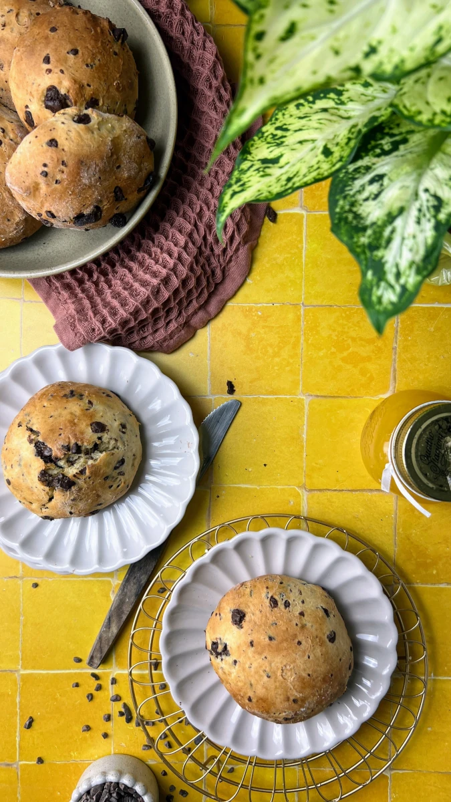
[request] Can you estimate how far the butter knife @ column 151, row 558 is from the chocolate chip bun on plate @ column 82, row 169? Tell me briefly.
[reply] Looks like 11.5 inches.
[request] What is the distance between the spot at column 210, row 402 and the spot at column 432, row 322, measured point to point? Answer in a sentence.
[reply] The distance is about 7.2 inches.
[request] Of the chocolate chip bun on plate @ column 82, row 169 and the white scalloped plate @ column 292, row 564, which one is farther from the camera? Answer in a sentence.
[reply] The white scalloped plate is more distant.
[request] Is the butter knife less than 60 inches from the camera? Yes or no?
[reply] Yes.
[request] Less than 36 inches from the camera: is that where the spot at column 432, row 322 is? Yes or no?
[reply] Yes.
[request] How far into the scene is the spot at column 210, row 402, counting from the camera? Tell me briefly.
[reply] Approximately 25.3 inches.
